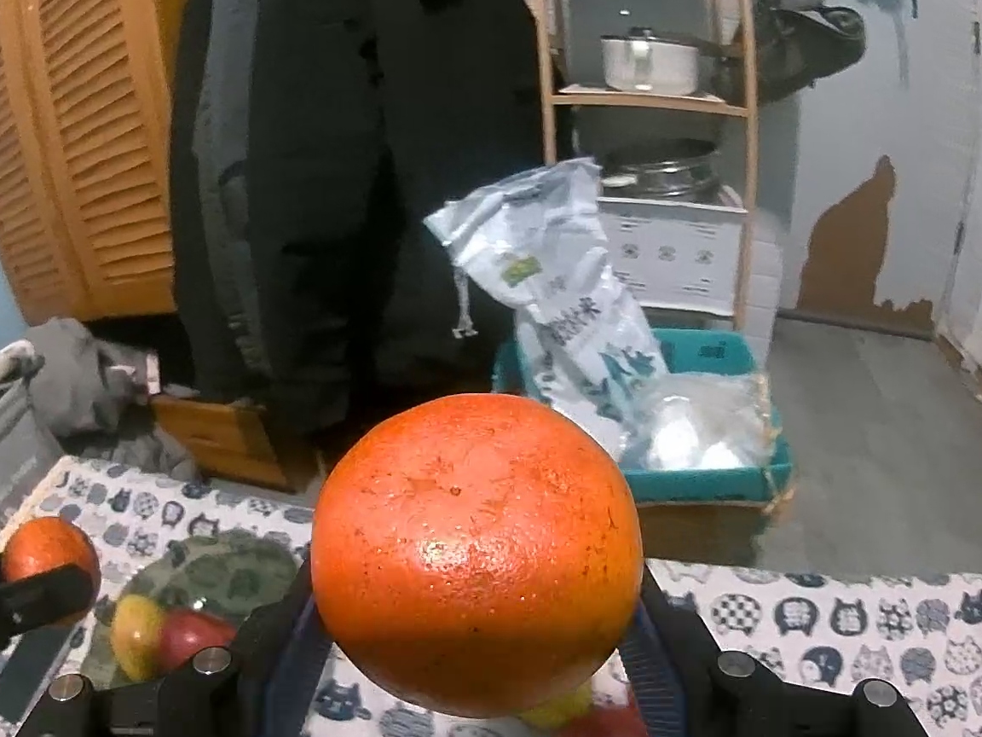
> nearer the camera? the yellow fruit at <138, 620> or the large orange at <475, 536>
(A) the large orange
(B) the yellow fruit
A
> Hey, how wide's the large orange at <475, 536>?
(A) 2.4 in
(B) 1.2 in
A
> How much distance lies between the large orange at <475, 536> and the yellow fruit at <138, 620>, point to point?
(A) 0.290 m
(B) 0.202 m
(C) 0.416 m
C
